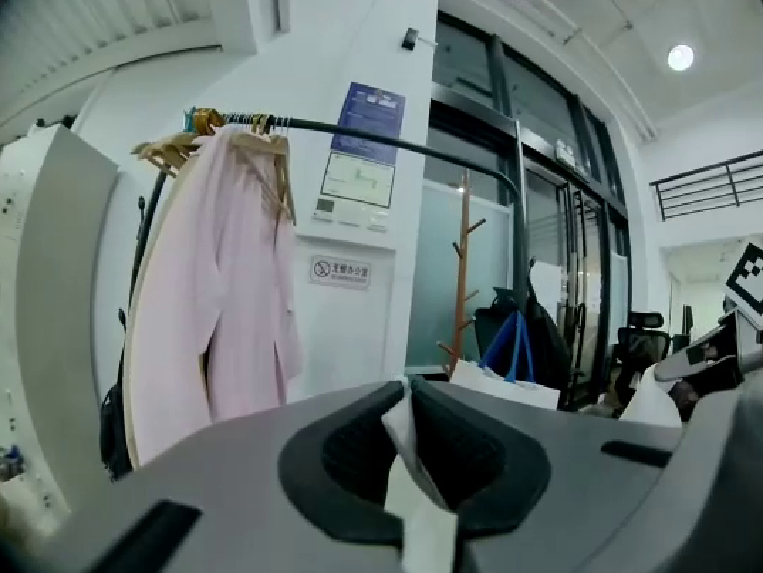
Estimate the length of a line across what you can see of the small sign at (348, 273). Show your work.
Actual span ≈ 24.4 cm
Endpoints: (311, 268), (370, 276)
Span in pixels = √((370 − 311)² + (276 − 268)²) = 60 px
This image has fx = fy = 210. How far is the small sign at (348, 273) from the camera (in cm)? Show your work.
Distance = focal length × actual span / span in pixels = 210 × 24.4 / 60 = 85.4 cm
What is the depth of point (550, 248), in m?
1.765
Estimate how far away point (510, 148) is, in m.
1.649
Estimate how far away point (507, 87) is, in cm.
168.7
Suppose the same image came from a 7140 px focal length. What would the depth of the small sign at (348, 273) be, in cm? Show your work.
Distance = focal length × actual span / span in pixels = 7140 × 24.4 / 60 = 2903.6 cm
